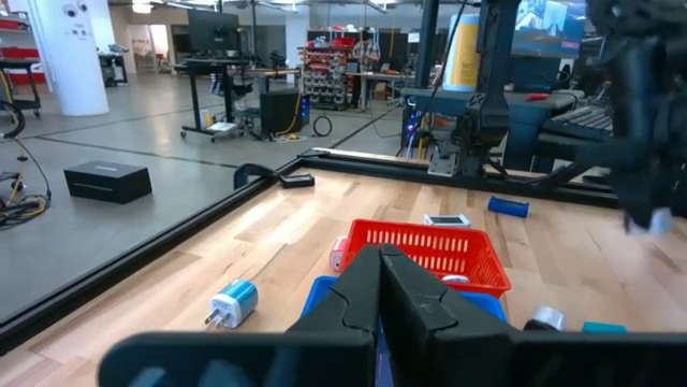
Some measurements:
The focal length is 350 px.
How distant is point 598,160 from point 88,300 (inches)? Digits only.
21.7

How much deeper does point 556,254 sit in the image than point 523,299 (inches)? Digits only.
3.5

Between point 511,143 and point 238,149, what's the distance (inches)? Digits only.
129.9

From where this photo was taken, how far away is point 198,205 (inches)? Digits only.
98.5

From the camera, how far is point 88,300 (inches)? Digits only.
13.7

